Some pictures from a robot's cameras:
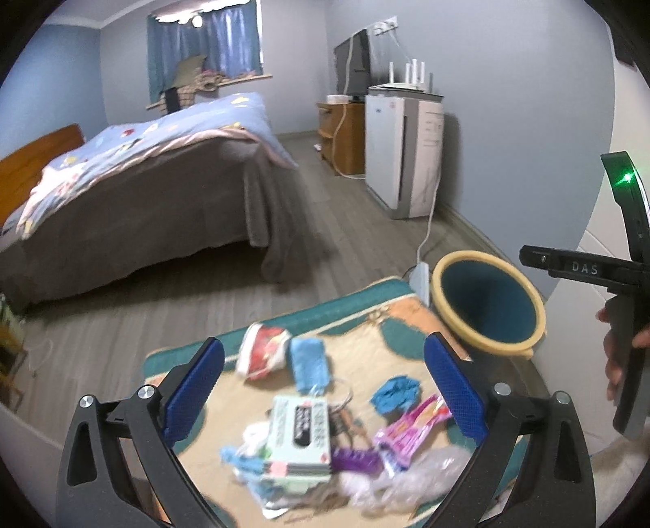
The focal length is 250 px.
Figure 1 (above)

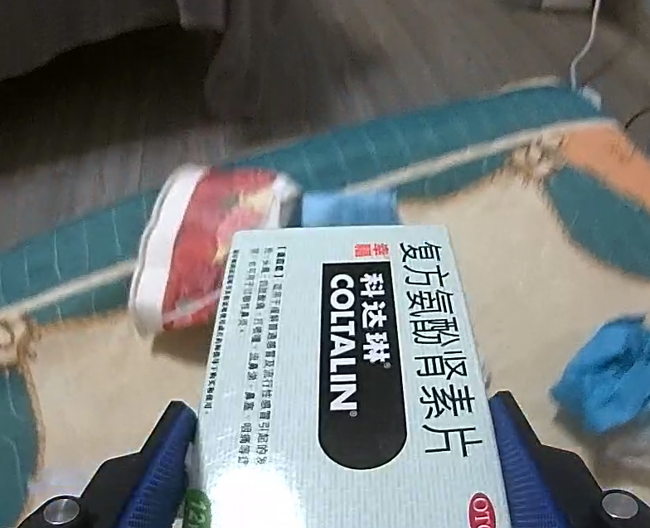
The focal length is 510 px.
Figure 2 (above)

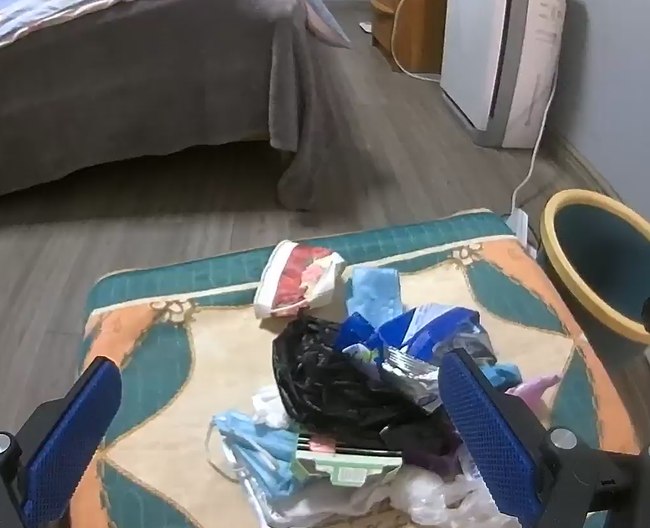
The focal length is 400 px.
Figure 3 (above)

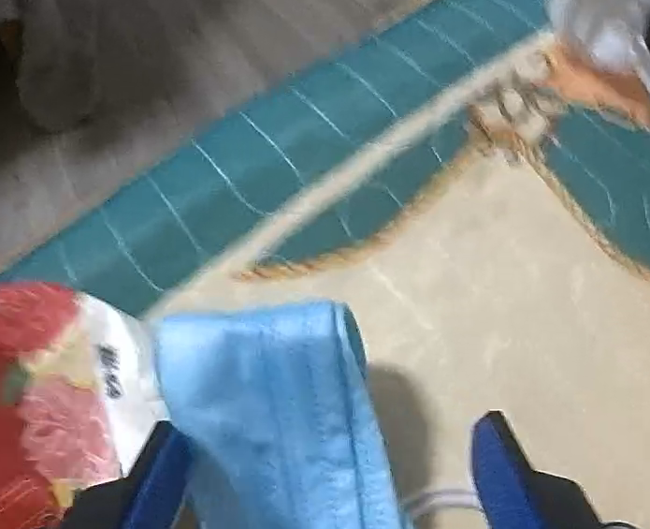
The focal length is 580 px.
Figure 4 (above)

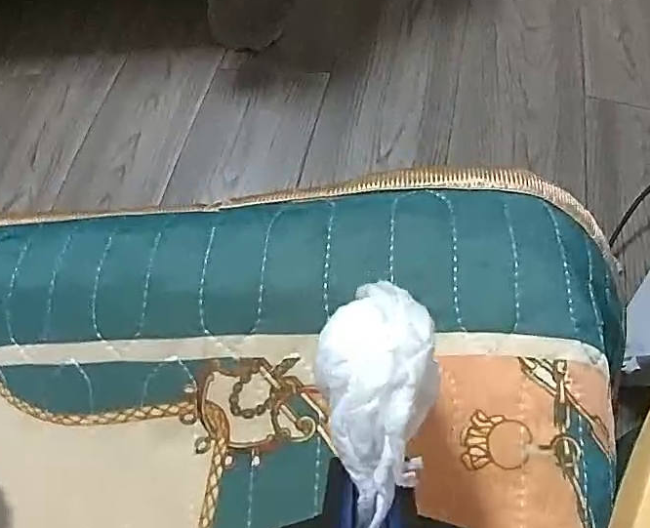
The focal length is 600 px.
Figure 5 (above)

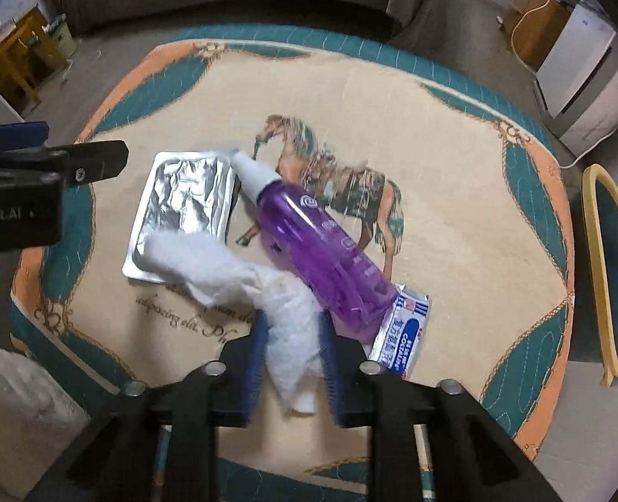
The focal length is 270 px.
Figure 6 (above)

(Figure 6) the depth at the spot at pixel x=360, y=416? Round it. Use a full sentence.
The camera is separated from the spot at pixel x=360, y=416 by 0.06 metres.
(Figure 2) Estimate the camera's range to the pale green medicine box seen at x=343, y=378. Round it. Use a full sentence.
The distance from the camera to the pale green medicine box seen at x=343, y=378 comes out to 0.12 metres.
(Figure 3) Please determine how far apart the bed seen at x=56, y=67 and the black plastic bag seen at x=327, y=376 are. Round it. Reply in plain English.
Straight-line distance, the bed seen at x=56, y=67 to the black plastic bag seen at x=327, y=376: 0.86 metres.
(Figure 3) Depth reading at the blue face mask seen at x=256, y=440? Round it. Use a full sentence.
By my estimate, the blue face mask seen at x=256, y=440 is 0.26 metres from the camera.
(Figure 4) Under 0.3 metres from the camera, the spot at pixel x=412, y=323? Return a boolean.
True
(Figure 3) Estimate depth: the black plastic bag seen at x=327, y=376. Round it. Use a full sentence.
The black plastic bag seen at x=327, y=376 appears at a camera distance of 0.26 metres.
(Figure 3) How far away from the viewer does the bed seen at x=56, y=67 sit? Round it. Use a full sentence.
The bed seen at x=56, y=67 sits 0.64 metres from the camera.
